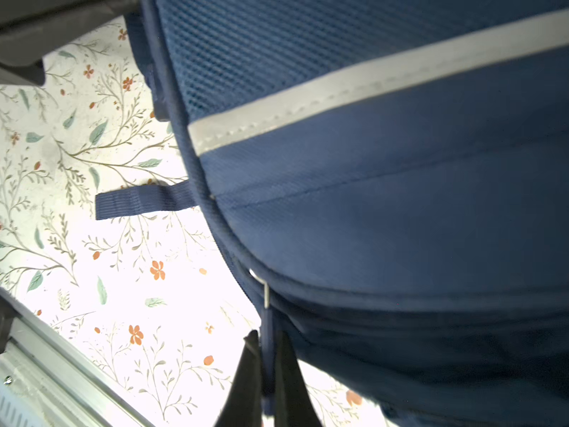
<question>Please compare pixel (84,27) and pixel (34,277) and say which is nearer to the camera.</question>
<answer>pixel (84,27)</answer>
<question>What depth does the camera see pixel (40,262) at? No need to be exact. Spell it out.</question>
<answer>twenty-six centimetres</answer>
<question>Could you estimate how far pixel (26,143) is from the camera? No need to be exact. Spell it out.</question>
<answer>twenty-six centimetres</answer>
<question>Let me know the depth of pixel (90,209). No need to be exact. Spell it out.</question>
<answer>twenty-four centimetres</answer>
